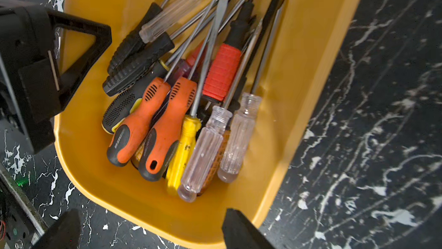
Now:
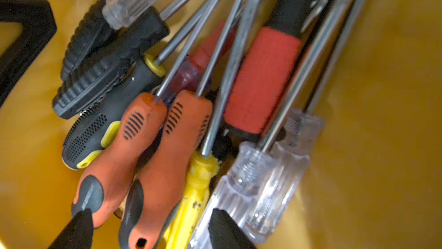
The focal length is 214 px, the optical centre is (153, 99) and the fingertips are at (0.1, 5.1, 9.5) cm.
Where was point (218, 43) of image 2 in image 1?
[197, 55]
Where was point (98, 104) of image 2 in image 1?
[130, 87]
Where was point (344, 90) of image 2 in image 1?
[268, 83]
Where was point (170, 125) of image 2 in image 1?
[173, 94]
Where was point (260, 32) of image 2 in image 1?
[221, 46]
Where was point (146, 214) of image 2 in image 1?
[157, 145]
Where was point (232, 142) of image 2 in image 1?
[209, 112]
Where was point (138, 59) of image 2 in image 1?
[156, 61]
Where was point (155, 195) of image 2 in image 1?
[163, 133]
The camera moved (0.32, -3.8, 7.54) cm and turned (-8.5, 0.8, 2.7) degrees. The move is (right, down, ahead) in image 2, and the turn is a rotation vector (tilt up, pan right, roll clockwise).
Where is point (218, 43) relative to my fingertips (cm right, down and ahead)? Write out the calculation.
Same point in image 1: (197, 55)
Lens distortion: small
Corrected for the turn = (197, 55) rotated by (8.5, -0.8, -2.7) degrees = (193, 19)
Parallax in x = 193 - 218 = -25 px
Pixels from centre = 193 - 153 = 40 px
Depth = (focal length * move right - pixels from centre * move ahead) / parallax = (214 * 0.32 - 40 * 7.54) / (-25) = (68.48 - 301.6) / (-25) = -233.12 / (-25) = 9.3 cm
Right of the camera ~ 2.9 cm
Down from the camera ~ -2.3 cm
Offset = (right, down, depth) - fingertips = (2.9, -2.3, 9.3) - (0.1, 5.1, 9.5) = (2.8, -7.4, -0.2) cm
Between the fingers? no
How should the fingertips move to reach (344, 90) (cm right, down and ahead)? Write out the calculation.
Same point in image 1: (268, 83)
Lens distortion: small
Corrected for the turn = (268, 83) rotated by (8.5, -0.8, -2.7) degrees = (265, 45)
Parallax in x = 265 - 344 = -79 px
Pixels from centre = 265 - 153 = 112 px
Depth = (focal length * move right - pixels from centre * move ahead) / parallax = (214 * 0.32 - 112 * 7.54) / (-79) = (68.48 - 844.48) / (-79) = -776 / (-79) = 9.8 cm
Right of the camera = (x - centre x) * depth / focal length = (344 - 153) * 9.8 / 214 = 8.7 cm
Down from the camera = (y - centre y) * depth / focal length = (90 - 99) * 9.8 / 214 = -0.4 cm
Offset = (right, down, depth) - fingertips = (8.7, -0.4, 9.8) - (0.1, 5.1, 9.5) = (8.6, -5.5, 0.3) cm
Between the fingers? no
